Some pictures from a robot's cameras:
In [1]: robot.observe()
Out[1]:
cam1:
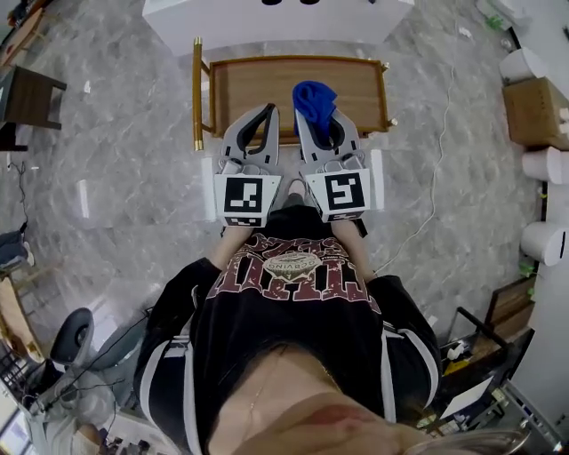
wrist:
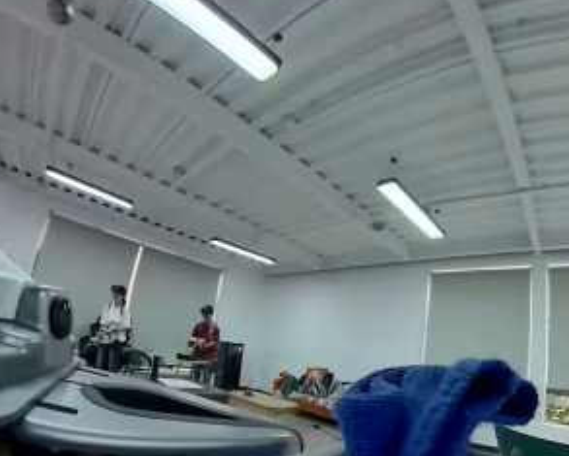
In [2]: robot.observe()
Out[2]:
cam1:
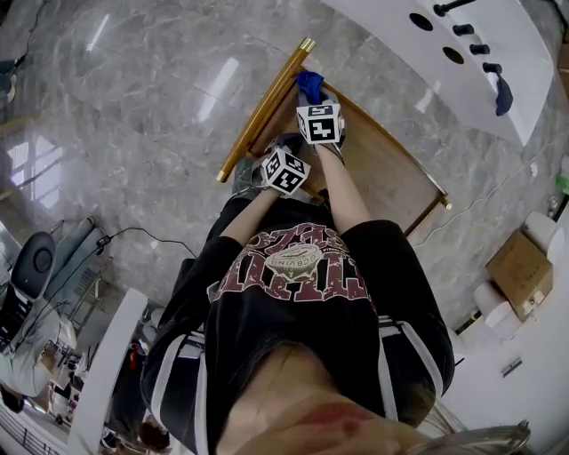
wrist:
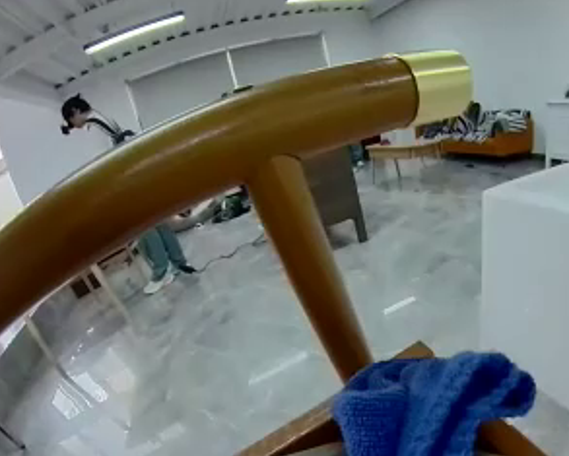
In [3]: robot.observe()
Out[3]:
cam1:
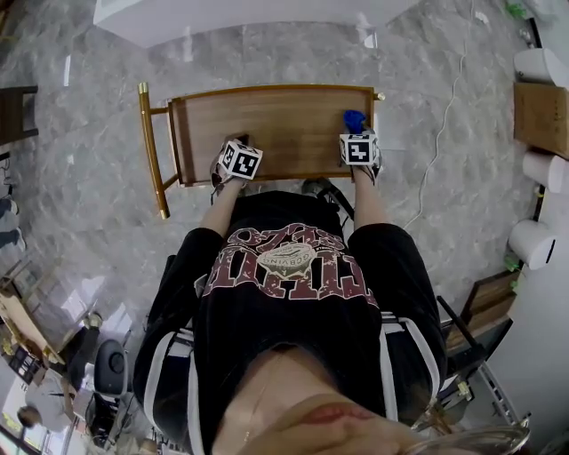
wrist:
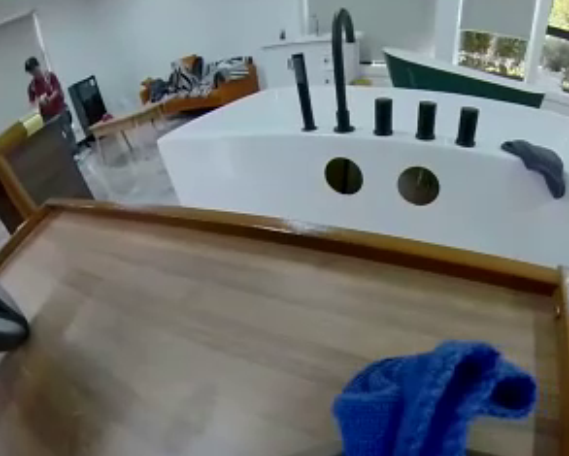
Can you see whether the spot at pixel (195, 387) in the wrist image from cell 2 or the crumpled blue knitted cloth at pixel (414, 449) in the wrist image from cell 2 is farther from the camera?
spot at pixel (195, 387) in the wrist image from cell 2
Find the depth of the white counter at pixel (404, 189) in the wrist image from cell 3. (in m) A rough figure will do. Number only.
0.7
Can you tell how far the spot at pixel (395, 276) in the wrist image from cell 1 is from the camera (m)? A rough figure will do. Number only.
4.3
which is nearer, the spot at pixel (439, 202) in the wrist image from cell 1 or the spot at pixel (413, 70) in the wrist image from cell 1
spot at pixel (413, 70) in the wrist image from cell 1
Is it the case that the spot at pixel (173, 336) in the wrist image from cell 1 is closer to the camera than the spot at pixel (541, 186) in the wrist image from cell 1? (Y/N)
N.
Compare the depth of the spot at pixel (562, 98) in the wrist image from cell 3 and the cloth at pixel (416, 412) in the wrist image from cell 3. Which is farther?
spot at pixel (562, 98) in the wrist image from cell 3
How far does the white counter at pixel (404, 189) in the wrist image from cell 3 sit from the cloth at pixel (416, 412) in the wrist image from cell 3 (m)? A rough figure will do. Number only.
0.7
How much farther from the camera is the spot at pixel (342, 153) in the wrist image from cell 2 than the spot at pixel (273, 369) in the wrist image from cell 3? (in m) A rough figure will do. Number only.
1.7
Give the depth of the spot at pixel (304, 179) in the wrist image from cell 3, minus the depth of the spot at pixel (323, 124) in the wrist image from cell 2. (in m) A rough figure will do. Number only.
0.8
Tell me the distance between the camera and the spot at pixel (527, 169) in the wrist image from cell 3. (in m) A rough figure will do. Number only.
0.5
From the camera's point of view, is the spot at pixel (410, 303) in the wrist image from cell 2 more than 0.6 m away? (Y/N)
Y.
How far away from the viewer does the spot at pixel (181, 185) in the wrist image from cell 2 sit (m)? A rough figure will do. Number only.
0.1
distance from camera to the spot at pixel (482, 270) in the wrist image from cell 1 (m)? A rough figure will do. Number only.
3.5
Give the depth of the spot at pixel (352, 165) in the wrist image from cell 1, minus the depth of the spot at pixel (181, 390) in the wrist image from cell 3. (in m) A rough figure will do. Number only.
2.8
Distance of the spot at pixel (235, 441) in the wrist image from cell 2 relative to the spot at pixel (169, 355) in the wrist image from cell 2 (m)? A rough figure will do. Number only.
0.8
